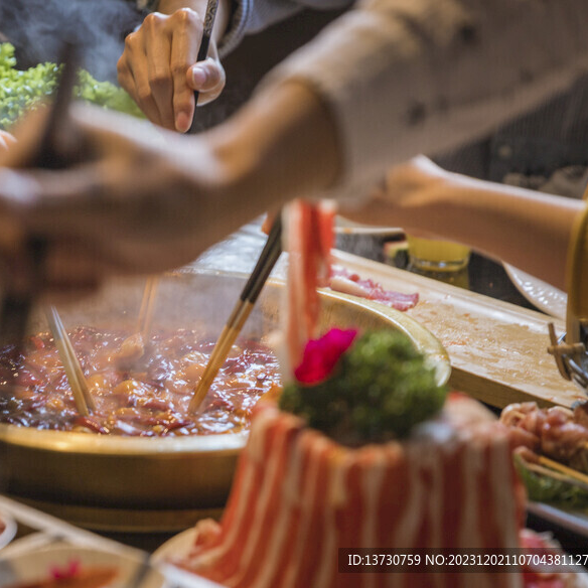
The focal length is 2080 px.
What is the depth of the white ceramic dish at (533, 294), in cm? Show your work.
Edge pixels: (503, 267), (567, 300)
Actual size ≈ 6.0 cm
Size in pixels = sqrt((567 - 503)^2 + (300 - 267)^2) = 72 px
Depth = focal length * actual size / size in pixels = 2080 * 6.0 / 72 = 173.3 cm
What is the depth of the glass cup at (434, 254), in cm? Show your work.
Edge pixels: (407, 251), (469, 258)
Actual size ≈ 6.1 cm
Size in pixels = sqrt((469 - 407)^2 + (258 - 251)^2) = 62 px
Depth = focal length * actual size / size in pixels = 2080 * 6.1 / 62 = 204.6 cm
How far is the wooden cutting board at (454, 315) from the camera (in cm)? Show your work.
Edge pixels: (195, 263), (582, 392)
Actual size ≈ 30.2 cm
Size in pixels = sqrt((582 - 195)^2 + (392 - 263)^2) = 408 px
Depth = focal length * actual size / size in pixels = 2080 * 30.2 / 408 = 154.0 cm
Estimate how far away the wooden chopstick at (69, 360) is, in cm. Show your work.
Edge pixels: (52, 306), (88, 415)
Actual size ≈ 6.7 cm
Size in pixels = sqrt((88 - 52)^2 + (415 - 306)^2) = 115 px
Depth = focal length * actual size / size in pixels = 2080 * 6.7 / 115 = 121.2 cm
